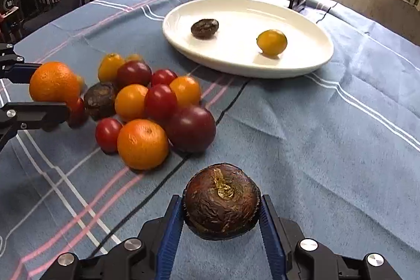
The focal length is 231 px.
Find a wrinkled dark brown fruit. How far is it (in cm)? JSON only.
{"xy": [220, 199], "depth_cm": 10.8}
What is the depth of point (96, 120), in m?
0.217
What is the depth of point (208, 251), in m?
0.150
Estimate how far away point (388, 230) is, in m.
0.158
